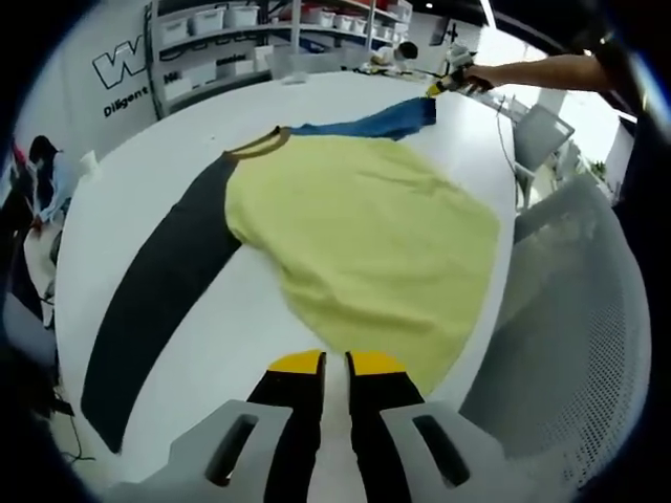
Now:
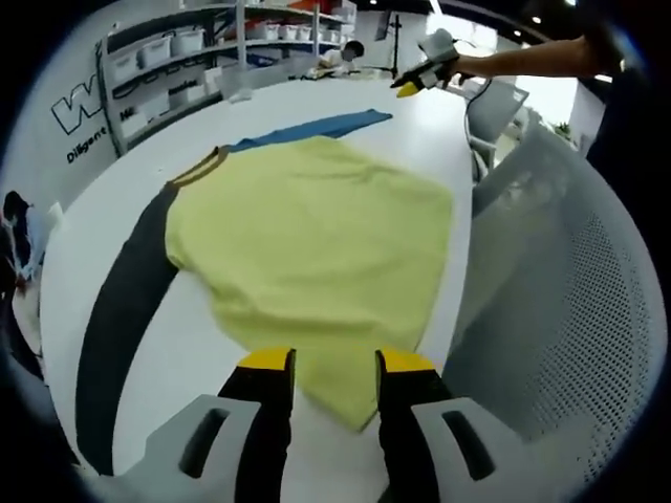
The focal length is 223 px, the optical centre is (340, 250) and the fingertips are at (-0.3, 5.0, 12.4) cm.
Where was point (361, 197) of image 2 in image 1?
[420, 206]
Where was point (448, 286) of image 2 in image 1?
[488, 303]
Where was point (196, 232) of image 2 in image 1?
[262, 208]
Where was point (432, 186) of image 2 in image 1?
[483, 208]
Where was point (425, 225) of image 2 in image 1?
[475, 245]
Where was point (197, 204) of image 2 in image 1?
[260, 181]
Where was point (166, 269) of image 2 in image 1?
[225, 240]
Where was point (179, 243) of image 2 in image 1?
[243, 217]
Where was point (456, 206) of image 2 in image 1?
[501, 232]
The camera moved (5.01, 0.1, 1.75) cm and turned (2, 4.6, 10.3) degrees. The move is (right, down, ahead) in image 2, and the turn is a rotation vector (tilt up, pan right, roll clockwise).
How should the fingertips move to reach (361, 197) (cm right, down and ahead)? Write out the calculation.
Same point in image 1: (420, 206)
Lens distortion: too large to triangulate
Estimated depth ~ 26.6 cm
Right of the camera ~ 2.6 cm
Down from the camera ~ -6.5 cm
Offset = (right, down, depth) - fingertips = (2.6, -6.5, 26.6) - (-0.3, 5.0, 12.4) = (2.9, -11.5, 14.2) cm
Between the fingers? no
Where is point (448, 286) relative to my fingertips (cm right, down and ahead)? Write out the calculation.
Same point in image 1: (488, 303)
Lens distortion: too large to triangulate
Estimated depth ~ 18.7 cm
Right of the camera ~ 10.0 cm
Down from the camera ~ 3.3 cm
Offset = (right, down, depth) - fingertips = (10.0, 3.3, 18.7) - (-0.3, 5.0, 12.4) = (10.3, -1.7, 6.3) cm
Between the fingers? no
